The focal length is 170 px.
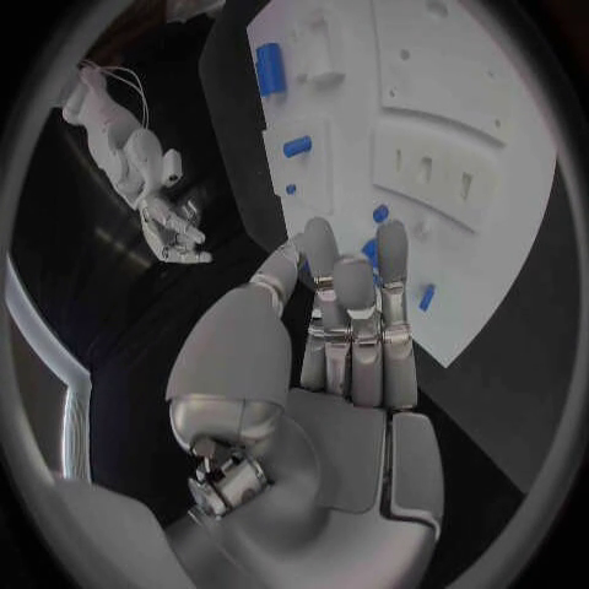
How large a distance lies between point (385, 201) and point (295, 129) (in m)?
0.145

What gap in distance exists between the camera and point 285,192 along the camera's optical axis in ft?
0.947

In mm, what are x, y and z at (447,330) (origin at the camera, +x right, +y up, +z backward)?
(190, -36, -162)

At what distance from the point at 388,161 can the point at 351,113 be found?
0.060 meters

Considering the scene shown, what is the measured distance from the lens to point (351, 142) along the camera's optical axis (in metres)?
0.154

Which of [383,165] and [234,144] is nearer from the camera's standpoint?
[383,165]

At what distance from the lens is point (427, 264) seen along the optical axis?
152 millimetres

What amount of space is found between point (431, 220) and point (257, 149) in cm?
34.9

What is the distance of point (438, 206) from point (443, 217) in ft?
0.040

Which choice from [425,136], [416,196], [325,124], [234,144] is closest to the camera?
[425,136]

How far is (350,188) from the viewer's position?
190 mm

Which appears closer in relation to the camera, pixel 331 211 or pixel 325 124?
pixel 325 124

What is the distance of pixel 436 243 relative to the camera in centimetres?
13.4

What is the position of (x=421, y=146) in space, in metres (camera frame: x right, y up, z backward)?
(0.104, 0.100, -0.097)

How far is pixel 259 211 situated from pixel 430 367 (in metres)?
0.512

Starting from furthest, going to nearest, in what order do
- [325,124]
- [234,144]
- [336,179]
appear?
[234,144]
[336,179]
[325,124]

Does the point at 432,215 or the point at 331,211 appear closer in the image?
the point at 432,215

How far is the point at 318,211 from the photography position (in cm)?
25.1

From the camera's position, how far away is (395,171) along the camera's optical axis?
12.8 centimetres

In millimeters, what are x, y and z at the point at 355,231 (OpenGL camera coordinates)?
(81, 72, -222)

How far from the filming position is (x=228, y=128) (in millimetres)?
355

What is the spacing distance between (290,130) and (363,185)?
0.412ft

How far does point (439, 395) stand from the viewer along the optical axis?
219 mm
